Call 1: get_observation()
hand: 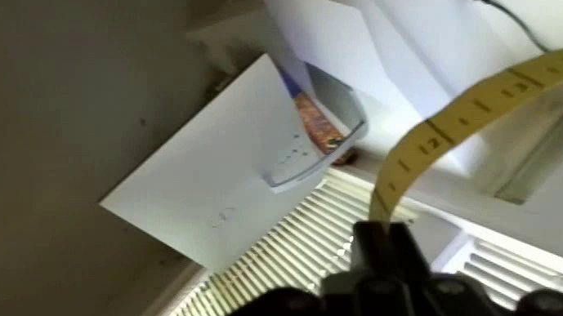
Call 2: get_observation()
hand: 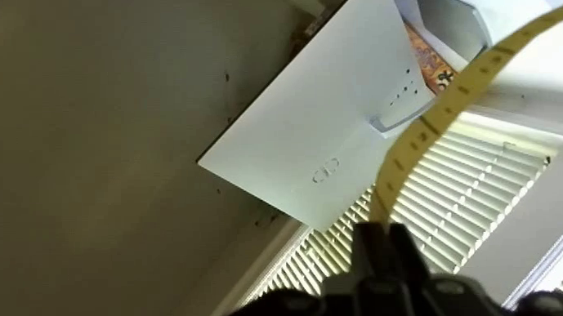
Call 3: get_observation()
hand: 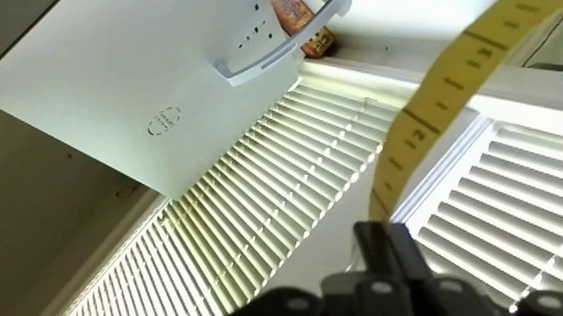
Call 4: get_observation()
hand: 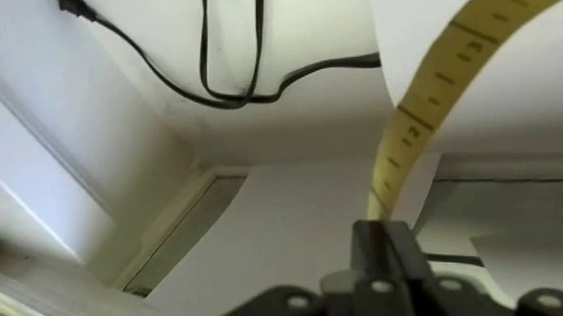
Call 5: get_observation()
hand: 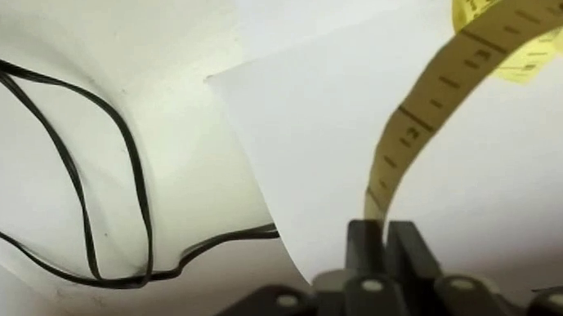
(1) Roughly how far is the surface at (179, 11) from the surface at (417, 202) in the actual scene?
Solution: Approx. 0.18 m
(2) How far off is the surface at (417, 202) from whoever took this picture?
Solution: Approx. 0.37 m
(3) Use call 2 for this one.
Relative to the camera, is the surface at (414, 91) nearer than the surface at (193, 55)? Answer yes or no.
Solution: Yes
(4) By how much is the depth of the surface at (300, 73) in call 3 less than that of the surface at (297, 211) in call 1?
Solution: 0.27 m
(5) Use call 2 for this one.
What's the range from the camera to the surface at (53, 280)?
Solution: Approx. 1.78 m
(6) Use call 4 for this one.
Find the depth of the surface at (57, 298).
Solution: Approx. 0.72 m
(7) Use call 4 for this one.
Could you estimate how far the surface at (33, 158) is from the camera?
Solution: Approx. 0.66 m
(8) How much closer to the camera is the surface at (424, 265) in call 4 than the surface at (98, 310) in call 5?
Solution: 0.54 m
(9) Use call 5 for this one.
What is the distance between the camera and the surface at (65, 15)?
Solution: Approx. 0.38 m
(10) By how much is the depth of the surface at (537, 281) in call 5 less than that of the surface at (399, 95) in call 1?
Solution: 0.56 m
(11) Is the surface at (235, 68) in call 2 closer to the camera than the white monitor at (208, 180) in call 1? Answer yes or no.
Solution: No
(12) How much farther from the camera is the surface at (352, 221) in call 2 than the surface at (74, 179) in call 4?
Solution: 0.67 m
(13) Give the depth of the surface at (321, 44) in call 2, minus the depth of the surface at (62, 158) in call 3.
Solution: -0.82 m
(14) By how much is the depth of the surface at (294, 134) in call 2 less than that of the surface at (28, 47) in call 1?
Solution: 0.81 m
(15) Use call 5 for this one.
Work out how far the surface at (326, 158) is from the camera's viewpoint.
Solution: Approx. 0.37 m
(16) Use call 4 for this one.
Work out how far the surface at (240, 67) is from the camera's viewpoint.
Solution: Approx. 0.61 m
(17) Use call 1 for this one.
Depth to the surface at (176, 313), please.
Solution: Approx. 1.59 m
